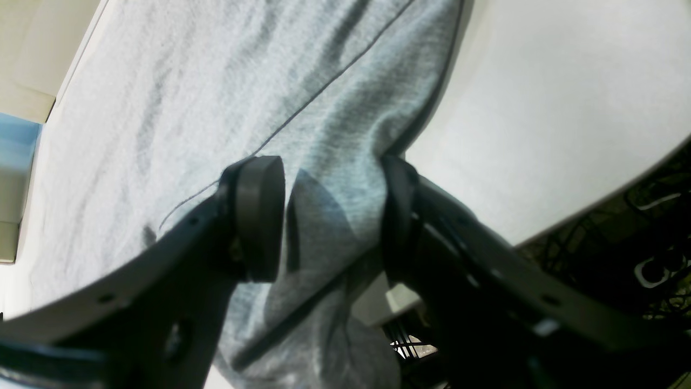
Looking at this photo, what's the depth of point (319, 71)? (in millimeters) Leave out the unit.

144

What distance separates point (278, 24) from the camera? (in millimeters) Leave out the unit.

177

Depth estimate for point (648, 73), please. (in millimeters) Leave out the unit.

84

